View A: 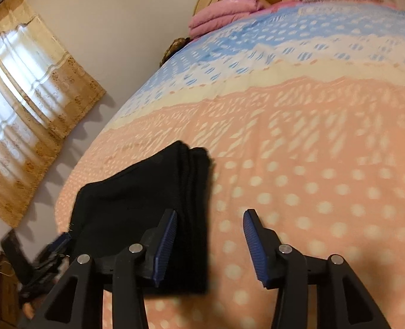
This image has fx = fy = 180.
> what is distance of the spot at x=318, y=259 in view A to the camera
65 mm.
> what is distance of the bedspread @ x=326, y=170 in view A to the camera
113 mm.
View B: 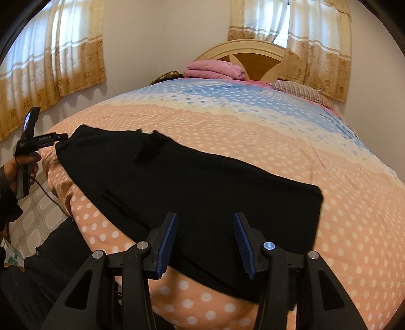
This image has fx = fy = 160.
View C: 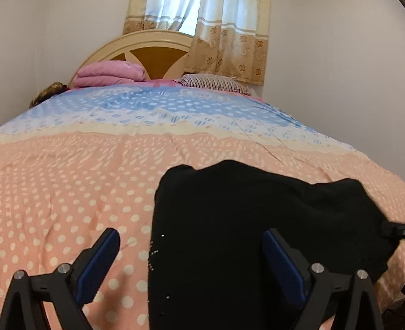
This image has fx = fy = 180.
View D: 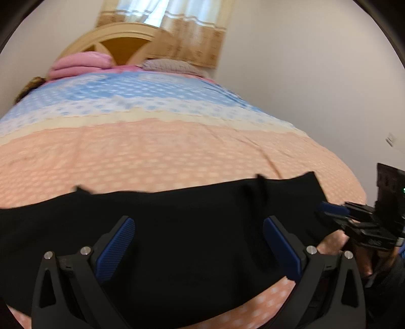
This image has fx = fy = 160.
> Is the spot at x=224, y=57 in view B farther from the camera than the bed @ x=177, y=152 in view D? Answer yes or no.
Yes.
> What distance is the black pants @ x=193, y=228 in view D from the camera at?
154 mm.
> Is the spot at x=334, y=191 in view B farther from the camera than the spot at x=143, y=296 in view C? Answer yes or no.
Yes.
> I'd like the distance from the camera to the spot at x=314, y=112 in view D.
1047 mm.
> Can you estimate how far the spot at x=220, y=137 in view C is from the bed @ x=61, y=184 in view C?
342 mm.
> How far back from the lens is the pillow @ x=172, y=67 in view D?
1233 mm.
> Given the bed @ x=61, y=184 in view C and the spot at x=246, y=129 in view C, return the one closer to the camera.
The bed @ x=61, y=184 in view C.
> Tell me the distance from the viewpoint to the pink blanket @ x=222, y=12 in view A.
947 mm.
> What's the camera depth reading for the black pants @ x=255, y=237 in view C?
124 mm.
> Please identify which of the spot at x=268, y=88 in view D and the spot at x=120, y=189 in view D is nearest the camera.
The spot at x=120, y=189 in view D.
